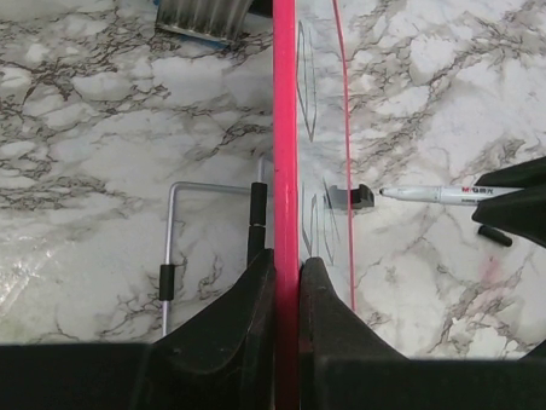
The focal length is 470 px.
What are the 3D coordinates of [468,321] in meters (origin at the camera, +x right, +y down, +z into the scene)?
(0.192, 0.115, 0.452)

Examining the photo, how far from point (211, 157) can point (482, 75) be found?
1.110 ft

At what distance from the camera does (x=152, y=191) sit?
36.0 centimetres

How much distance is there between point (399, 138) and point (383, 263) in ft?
0.411

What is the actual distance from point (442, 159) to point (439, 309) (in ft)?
0.499

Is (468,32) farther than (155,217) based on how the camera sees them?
Yes

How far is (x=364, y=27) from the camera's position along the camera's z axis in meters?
0.468

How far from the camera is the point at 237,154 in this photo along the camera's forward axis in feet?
1.283

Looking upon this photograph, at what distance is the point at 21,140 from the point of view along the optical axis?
333 mm

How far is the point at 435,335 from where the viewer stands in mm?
434

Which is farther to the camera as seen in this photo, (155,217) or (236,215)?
(236,215)

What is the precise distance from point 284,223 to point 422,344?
352 millimetres

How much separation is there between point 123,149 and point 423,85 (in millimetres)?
307

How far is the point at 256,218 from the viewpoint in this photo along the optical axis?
37.4cm

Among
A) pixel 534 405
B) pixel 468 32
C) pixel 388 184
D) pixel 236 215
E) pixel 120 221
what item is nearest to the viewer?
pixel 534 405

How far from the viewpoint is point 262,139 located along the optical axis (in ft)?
1.322

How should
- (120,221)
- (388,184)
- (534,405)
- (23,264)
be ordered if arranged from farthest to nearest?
(388,184), (120,221), (23,264), (534,405)

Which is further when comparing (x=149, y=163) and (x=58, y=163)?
(x=149, y=163)

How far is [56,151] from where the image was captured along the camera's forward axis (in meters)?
0.340

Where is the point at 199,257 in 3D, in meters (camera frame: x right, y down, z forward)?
(-0.055, 0.039, 0.364)

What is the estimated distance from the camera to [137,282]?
0.344 meters

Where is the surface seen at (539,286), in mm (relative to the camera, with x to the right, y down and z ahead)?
(293, 89, 498)

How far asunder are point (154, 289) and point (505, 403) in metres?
0.330
